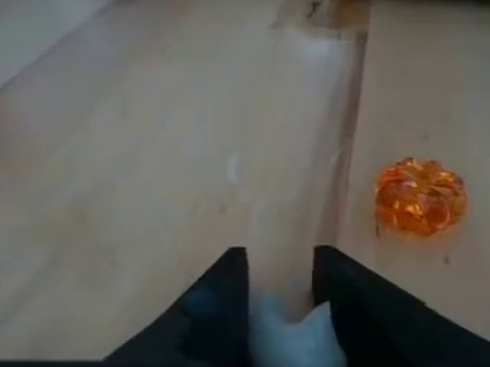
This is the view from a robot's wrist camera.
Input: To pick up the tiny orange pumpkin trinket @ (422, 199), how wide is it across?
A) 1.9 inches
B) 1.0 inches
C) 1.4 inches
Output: B
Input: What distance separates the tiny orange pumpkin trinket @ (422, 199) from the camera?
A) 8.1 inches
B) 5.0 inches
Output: B
